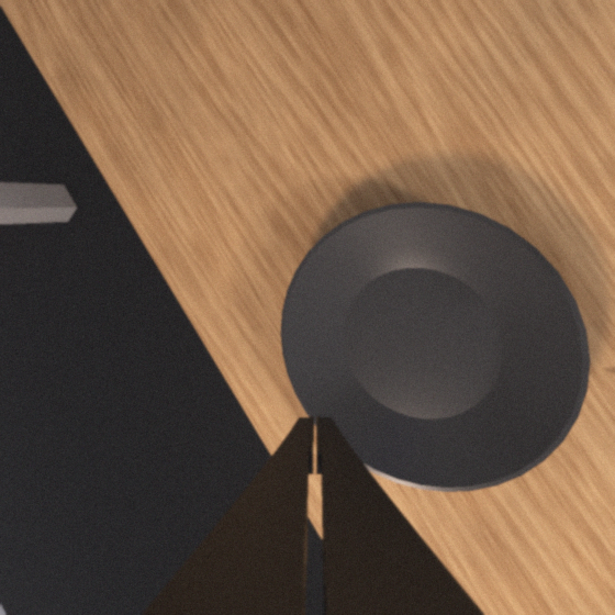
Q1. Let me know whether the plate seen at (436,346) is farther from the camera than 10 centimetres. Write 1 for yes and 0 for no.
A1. 1

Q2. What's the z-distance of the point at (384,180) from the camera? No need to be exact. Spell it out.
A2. Twenty-four centimetres.

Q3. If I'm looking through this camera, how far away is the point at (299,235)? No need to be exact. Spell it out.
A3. Twenty-eight centimetres.

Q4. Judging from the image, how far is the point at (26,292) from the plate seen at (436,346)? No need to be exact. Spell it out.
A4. Two hundred nineteen centimetres.

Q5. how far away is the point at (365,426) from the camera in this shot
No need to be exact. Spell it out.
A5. Twenty-seven centimetres.

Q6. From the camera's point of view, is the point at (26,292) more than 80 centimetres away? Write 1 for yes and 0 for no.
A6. 1

